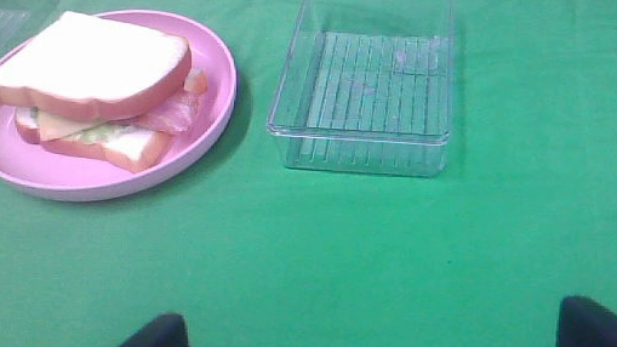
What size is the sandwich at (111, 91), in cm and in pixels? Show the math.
Physical span ≈ 14.8 cm
Edges: (0, 64), (197, 113)
Span in the image = √((197 - 0)² + (113 - 64)²) = 203 px
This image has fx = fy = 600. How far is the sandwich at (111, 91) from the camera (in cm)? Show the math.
Depth = focal length · physical span / span in the image = 600 · 14.8 / 203 = 43.7 cm
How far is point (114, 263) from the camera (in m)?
0.410
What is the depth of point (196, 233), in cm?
42.5
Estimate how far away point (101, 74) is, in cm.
45.8
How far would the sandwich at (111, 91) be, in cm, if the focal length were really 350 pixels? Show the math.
Depth = focal length · physical span / span in the image = 350 · 14.8 / 203 = 25.5 cm
